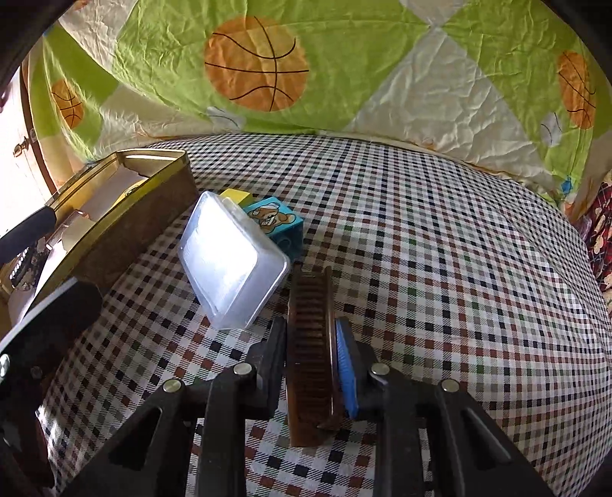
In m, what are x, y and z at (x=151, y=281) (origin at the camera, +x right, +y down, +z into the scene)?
(-0.121, 0.014, 0.151)

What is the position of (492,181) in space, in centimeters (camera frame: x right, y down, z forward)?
(28.1, -12.5, 26.4)

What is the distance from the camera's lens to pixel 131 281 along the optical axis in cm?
14.9

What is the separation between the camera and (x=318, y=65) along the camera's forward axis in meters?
0.225

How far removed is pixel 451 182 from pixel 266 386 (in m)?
0.303

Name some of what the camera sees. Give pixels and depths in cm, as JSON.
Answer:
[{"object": "brown comb", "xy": [310, 367], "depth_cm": 9.8}, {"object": "checked table", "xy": [440, 237], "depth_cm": 18.6}]

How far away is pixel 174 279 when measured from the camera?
153 millimetres

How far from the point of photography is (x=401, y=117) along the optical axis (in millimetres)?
265

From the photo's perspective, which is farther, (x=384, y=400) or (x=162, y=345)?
(x=162, y=345)

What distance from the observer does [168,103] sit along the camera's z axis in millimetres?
286

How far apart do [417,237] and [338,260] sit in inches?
2.97

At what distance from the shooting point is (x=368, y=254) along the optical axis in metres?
0.171

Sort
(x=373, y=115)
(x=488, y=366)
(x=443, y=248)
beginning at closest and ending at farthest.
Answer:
(x=488, y=366) → (x=443, y=248) → (x=373, y=115)

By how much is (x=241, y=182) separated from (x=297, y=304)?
17.7 centimetres

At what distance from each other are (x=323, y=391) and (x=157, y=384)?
9.7cm

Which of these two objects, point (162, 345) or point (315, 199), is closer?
point (162, 345)

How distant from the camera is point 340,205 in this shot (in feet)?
0.694

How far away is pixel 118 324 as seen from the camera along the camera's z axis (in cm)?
12.4
